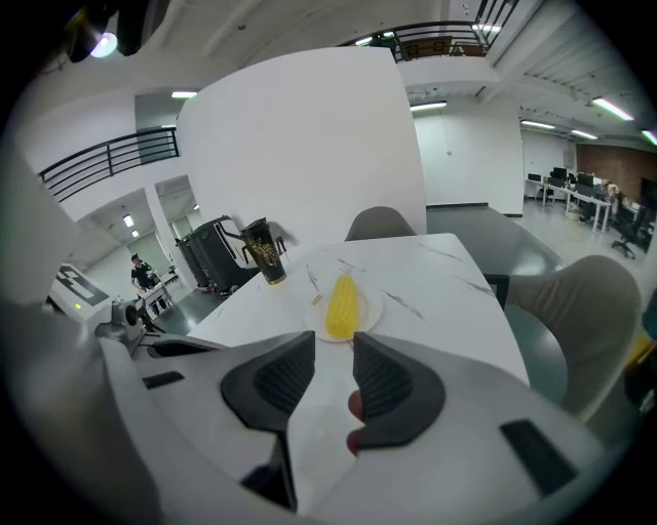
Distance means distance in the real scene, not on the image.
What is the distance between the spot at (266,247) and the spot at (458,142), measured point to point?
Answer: Somewhere around 4.150 meters.
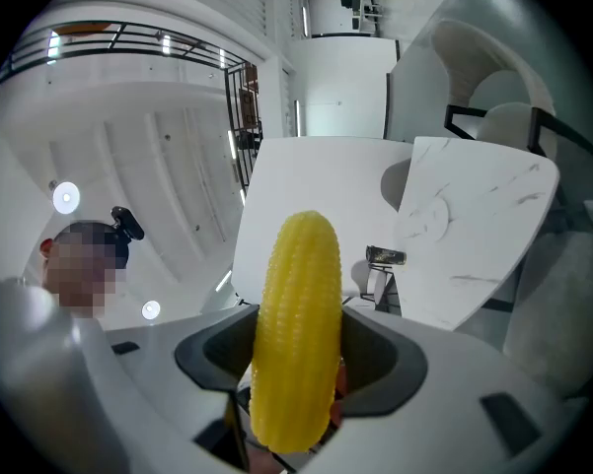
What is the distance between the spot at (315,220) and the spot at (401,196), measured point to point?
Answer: Somewhere around 1.101 meters.
